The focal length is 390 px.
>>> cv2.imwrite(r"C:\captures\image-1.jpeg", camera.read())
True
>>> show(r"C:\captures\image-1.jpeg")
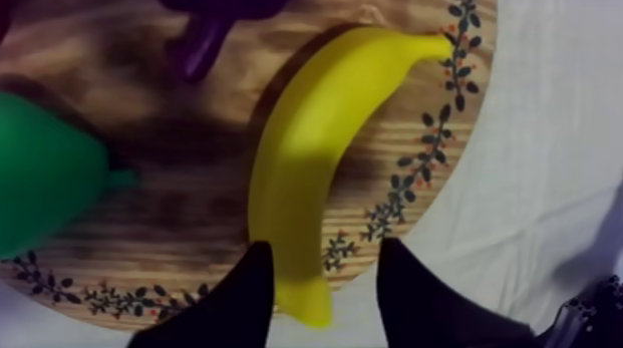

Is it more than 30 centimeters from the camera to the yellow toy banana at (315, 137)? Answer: no
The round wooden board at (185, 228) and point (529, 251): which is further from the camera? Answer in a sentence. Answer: The farther one is point (529, 251).
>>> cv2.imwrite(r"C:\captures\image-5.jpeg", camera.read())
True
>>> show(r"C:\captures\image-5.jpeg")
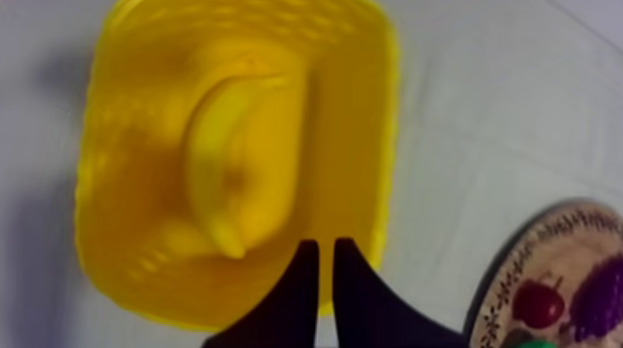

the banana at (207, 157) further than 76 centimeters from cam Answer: no
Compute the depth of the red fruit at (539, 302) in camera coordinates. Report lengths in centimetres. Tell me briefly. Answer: Around 33.4 centimeters.
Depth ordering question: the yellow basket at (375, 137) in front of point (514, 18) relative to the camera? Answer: yes
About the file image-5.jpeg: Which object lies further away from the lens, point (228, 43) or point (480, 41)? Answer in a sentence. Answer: The farther one is point (480, 41).
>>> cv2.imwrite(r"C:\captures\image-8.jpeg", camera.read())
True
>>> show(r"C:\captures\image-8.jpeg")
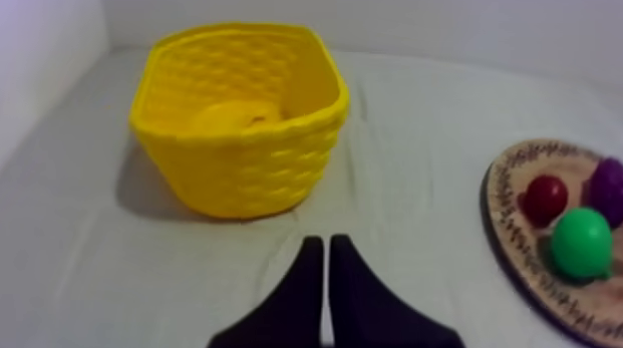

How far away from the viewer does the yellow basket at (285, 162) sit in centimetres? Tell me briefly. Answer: Looks like 33.9 centimeters.
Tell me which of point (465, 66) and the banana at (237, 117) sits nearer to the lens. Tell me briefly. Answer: The banana at (237, 117).
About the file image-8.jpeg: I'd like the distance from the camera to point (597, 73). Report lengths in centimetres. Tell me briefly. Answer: 64.4 centimeters, roughly.
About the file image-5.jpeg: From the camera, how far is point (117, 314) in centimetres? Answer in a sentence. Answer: I'd estimate 32.1 centimeters.
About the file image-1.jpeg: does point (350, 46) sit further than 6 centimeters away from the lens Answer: yes
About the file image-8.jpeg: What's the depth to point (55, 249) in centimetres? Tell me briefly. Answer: Maybe 35.0 centimeters.
